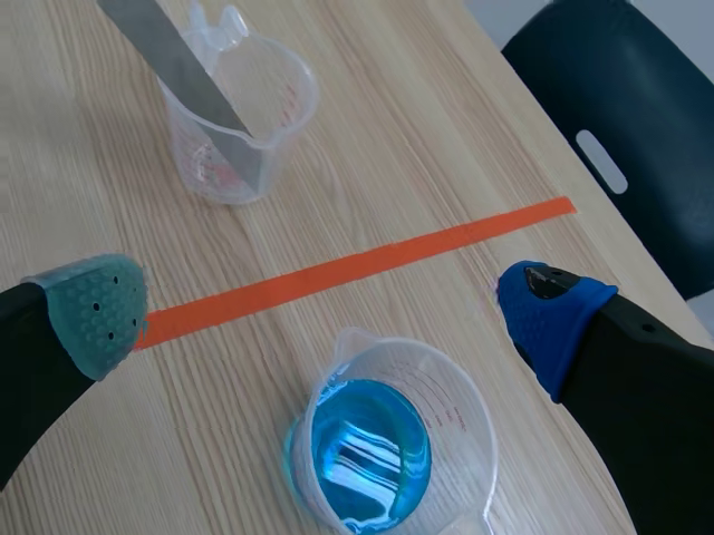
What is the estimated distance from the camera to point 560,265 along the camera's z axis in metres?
0.409

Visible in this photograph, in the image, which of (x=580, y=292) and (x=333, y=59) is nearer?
(x=580, y=292)

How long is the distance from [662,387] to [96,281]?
108 mm

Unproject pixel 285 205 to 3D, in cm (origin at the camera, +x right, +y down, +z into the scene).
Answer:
(-6.0, -4.5, 33.3)

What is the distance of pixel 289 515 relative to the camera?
24.1 centimetres

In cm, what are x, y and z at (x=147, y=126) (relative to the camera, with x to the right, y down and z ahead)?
(-16.1, -10.4, 32.2)

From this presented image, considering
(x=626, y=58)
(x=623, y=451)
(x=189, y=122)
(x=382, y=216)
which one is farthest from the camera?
(x=626, y=58)

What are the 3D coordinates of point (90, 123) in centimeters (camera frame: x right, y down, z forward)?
(-19.5, -10.1, 30.7)

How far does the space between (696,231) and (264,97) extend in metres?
0.531

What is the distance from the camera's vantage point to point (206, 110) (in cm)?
27.2

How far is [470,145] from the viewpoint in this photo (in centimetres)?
44.3

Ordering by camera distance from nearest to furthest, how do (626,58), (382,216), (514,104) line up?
(382,216)
(514,104)
(626,58)

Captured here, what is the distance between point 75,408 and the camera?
0.229 m

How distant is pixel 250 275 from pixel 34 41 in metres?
0.244

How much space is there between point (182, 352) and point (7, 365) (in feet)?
0.638

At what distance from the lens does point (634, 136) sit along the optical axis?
585 millimetres

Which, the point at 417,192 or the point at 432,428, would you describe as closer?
the point at 432,428

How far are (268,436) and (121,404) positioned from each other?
0.272 ft

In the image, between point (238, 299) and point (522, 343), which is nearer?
point (522, 343)

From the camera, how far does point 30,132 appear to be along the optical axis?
289 mm

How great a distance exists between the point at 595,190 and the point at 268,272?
382mm

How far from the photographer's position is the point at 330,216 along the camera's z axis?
0.343m

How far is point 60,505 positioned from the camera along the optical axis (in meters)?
0.209
